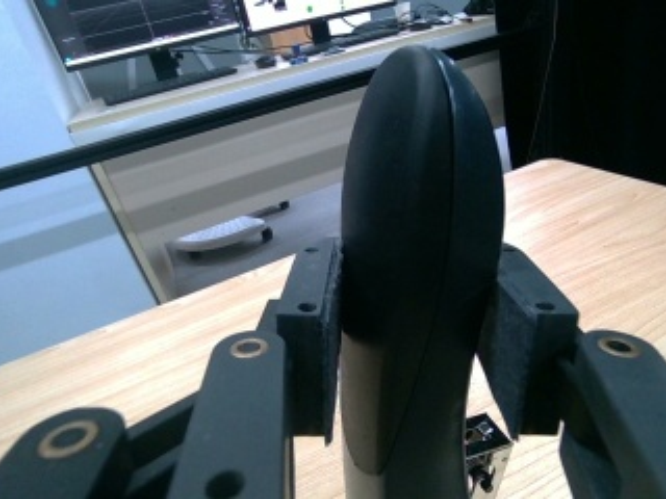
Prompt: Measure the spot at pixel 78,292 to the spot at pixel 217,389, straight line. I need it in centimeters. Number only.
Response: 154.3

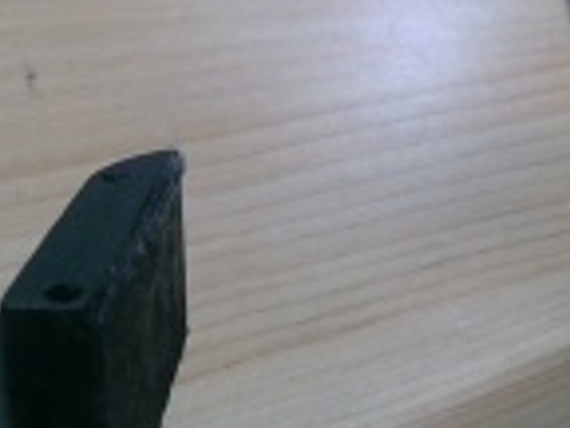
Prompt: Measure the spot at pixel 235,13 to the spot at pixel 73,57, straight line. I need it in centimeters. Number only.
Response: 5.9

